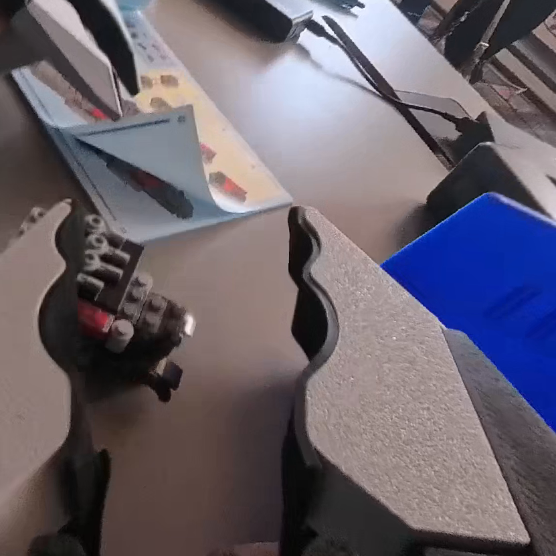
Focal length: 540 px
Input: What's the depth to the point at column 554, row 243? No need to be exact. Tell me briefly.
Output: Close to 0.23 m.
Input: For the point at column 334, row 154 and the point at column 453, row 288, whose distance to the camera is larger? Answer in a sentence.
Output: That would be the point at column 334, row 154.
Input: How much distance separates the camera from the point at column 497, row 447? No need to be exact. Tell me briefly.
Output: Approximately 0.08 m.
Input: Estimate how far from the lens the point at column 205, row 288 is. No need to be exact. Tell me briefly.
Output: Estimated at 0.25 m.
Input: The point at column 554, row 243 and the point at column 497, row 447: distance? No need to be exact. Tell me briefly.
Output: Close to 0.17 m.
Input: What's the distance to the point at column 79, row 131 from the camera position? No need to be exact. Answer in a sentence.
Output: The point at column 79, row 131 sits about 0.27 m away.
